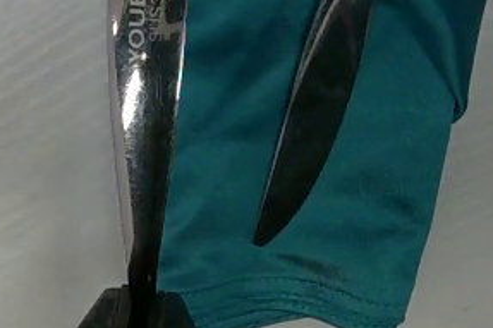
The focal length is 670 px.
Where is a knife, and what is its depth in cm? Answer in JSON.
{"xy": [327, 69], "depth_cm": 17.9}
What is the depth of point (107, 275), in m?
0.225
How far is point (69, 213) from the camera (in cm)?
21.4
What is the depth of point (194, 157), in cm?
18.7
